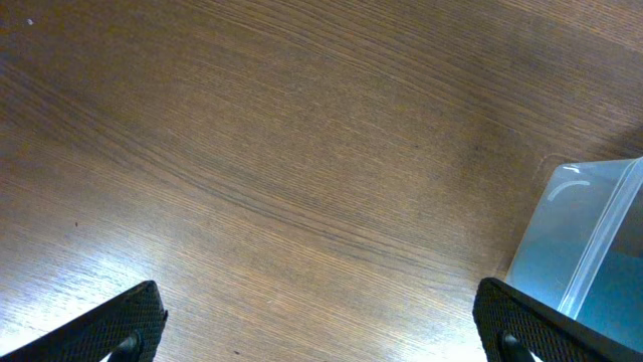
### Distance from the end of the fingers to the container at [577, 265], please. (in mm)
202 millimetres

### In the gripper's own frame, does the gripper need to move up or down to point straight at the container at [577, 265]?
down

